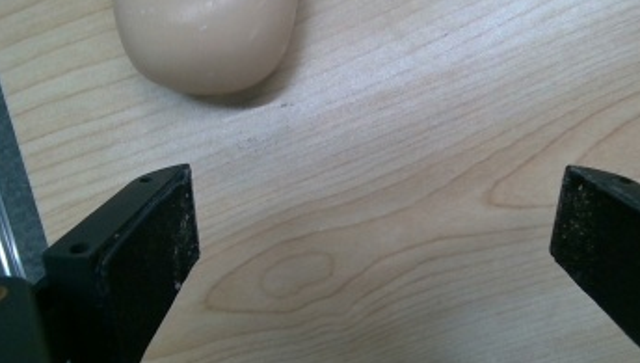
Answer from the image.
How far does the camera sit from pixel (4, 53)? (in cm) Its depth is about 14.7 cm.
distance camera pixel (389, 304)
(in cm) 13.3 cm from the camera.
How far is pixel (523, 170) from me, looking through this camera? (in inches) It's about 5.0 in away.
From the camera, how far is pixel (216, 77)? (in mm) That's 119 mm.
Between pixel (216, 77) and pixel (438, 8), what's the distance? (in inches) My estimate is 2.9 in.
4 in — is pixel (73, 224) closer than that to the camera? No
